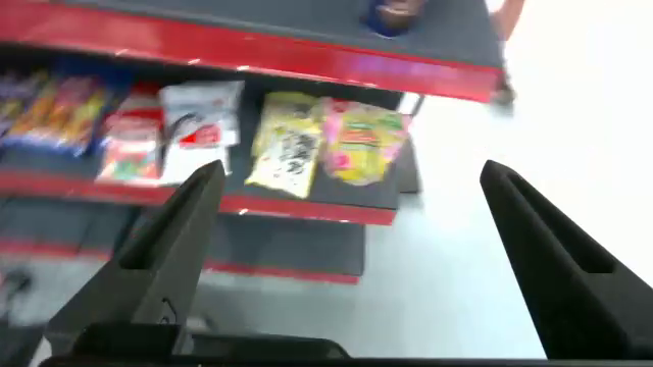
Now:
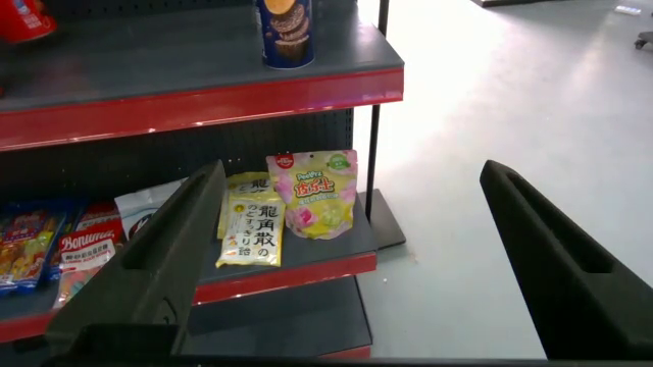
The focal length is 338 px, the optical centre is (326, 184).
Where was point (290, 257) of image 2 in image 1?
[316, 193]
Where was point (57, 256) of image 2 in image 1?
[103, 130]
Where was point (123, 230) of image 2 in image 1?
[166, 123]
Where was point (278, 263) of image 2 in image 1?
[303, 196]
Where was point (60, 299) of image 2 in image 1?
[102, 172]
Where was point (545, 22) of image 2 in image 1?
out of view
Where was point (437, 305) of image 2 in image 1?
[429, 258]
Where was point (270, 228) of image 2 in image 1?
[304, 160]
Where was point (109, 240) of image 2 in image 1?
[152, 130]
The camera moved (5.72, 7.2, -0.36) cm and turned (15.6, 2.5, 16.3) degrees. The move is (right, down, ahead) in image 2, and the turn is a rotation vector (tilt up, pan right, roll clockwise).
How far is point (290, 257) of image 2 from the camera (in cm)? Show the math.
Same point in image 1: (316, 193)
Lens distortion: small
Without the rotation = (316, 193) rotated by (-15.6, -2.5, -16.3) degrees = (317, 292)
Parallax in y = 292 - 257 = 35 px
Pixels from centre = 292 - 184 = 108 px
Depth = (focal length · move down - pixels from centre · move ahead) / parallax = (338 · 7.2 - 108 · (-0.36)) / 35 = (2433.6 - (-38.88)) / 35 = 2472.48 / 35 = 70.6 cm
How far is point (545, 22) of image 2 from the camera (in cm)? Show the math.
Same point in image 1: out of view, so can't triangulate
Estimated depth ≈ 293.6 cm
